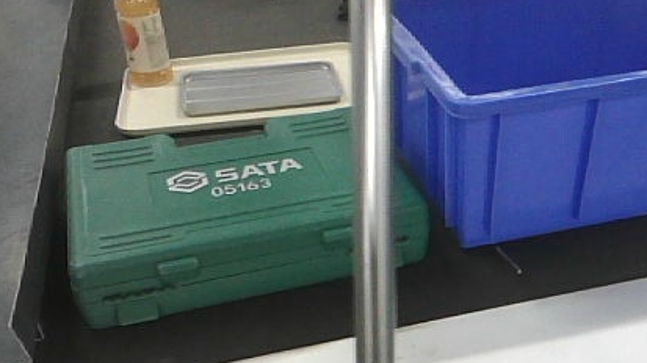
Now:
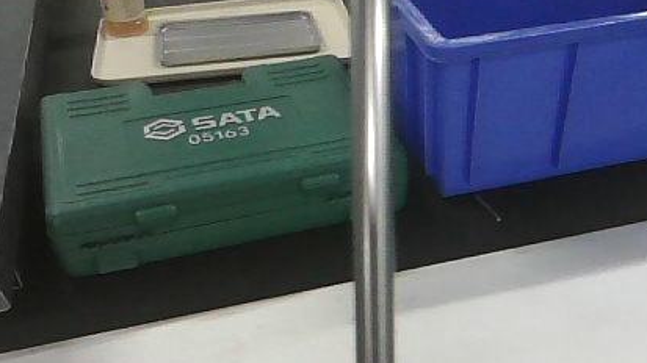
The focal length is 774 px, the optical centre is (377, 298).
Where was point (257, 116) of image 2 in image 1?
[279, 168]
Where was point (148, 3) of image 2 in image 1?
[172, 54]
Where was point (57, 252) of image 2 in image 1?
[79, 304]
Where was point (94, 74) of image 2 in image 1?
[119, 124]
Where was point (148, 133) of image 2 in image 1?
[171, 185]
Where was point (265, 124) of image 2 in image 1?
[287, 176]
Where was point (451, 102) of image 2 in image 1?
[472, 156]
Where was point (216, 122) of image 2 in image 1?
[239, 175]
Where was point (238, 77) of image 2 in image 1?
[261, 128]
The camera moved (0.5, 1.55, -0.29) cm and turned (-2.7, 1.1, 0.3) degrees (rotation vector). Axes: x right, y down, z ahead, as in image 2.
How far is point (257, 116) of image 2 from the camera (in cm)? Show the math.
Match in image 1: (279, 168)
Lens distortion: small
Without the rotation = (279, 168) rotated by (2.7, -1.1, -0.3) degrees = (262, 130)
Parallax in y = 130 − 116 = 14 px
Pixels from centre = 130 − 298 = -168 px
Depth = (focal length × move down − pixels from centre × move ahead) / parallax = (774 × 1.55 − (-168) × (-0.29)) / 14 = (1199.7 − 48.72) / 14 = 1150.98 / 14 = 82.2 cm
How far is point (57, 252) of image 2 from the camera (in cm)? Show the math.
Match in image 1: (79, 304)
Lens distortion: small
Without the rotation = (79, 304) rotated by (2.7, -1.1, -0.3) degrees = (62, 269)
Parallax in y = 269 − 252 = 17 px
Pixels from centre = 269 − 298 = -29 px
Depth = (focal length × move down − pixels from centre × move ahead) / parallax = (774 × 1.55 − (-29) × (-0.29)) / 17 = (1199.7 − 8.41) / 17 = 1191.29 / 17 = 70.1 cm
